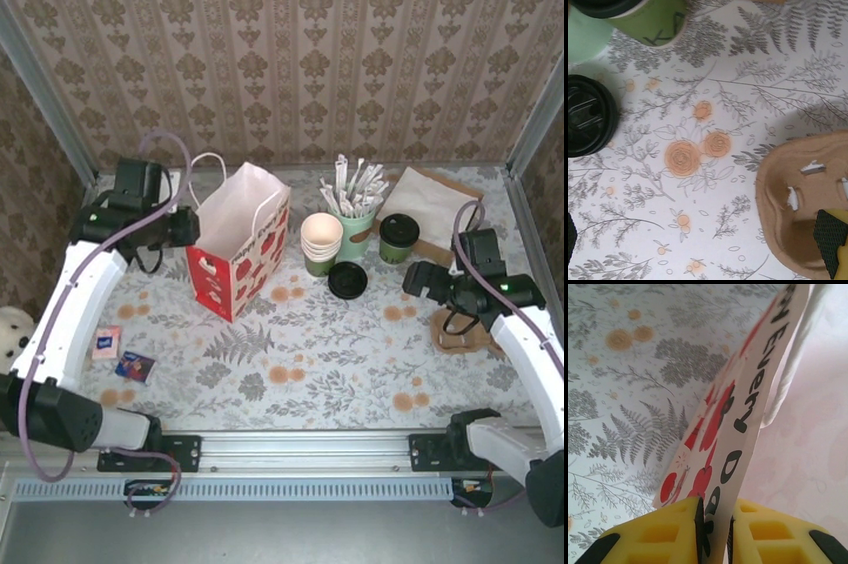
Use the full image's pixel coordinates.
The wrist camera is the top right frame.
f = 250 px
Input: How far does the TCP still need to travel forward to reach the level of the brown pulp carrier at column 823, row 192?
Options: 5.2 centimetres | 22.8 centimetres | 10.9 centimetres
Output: 10.9 centimetres
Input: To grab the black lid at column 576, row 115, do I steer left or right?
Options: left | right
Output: left
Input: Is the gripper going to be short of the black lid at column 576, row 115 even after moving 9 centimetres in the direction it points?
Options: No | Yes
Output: Yes
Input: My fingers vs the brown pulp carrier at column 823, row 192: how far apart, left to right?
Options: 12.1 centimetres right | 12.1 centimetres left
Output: 12.1 centimetres right
